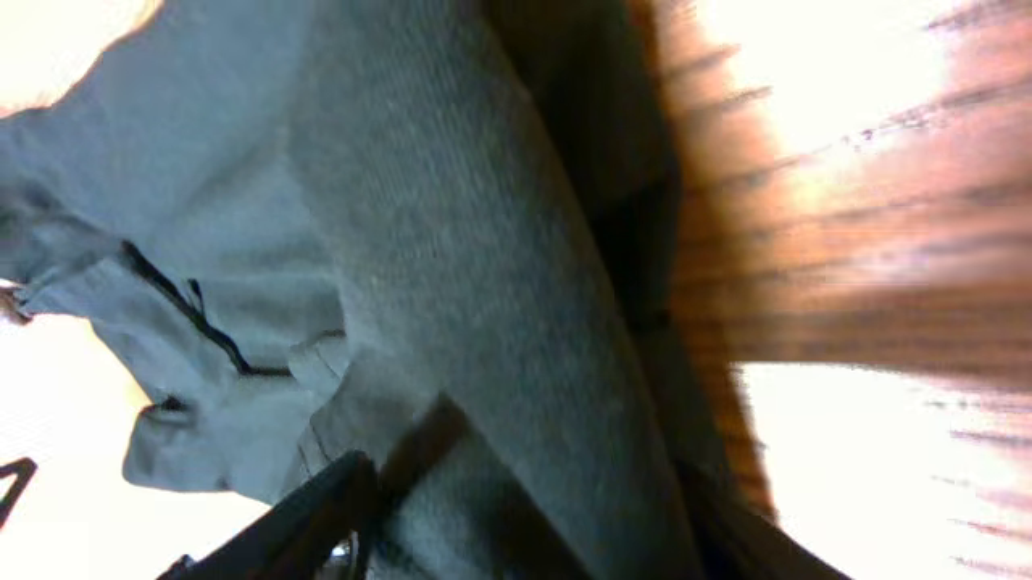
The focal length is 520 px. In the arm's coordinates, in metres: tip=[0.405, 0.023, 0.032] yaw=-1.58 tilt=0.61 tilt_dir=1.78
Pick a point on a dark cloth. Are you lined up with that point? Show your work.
Dark cloth: at (342, 192)
Where the gripper would land if it went straight down: (510, 479)
Gap right in the image: about -0.044 m
Gap up in the image: about 0.044 m
Image right, in the arm's axes = (cos(yaw), sin(yaw)) = (cos(-1.58), sin(-1.58)) = (-0.009, -1.000)
Image up, in the arm's axes = (-sin(yaw), cos(yaw)) = (1.000, -0.009)
Move = gap right * image right + gap up * image up = -0.044 * (-0.009, -1.000) + 0.044 * (1.000, -0.009) = (0.044, 0.044) m
New position = tip + move = (0.405, 0.023) + (0.044, 0.044) = (0.449, 0.067) m
Distance to move = sqrt(0.044^2 + 0.044^2) = 0.062 m
Lined up (within 0.02 m)? 0.062 >= 0.02, so no
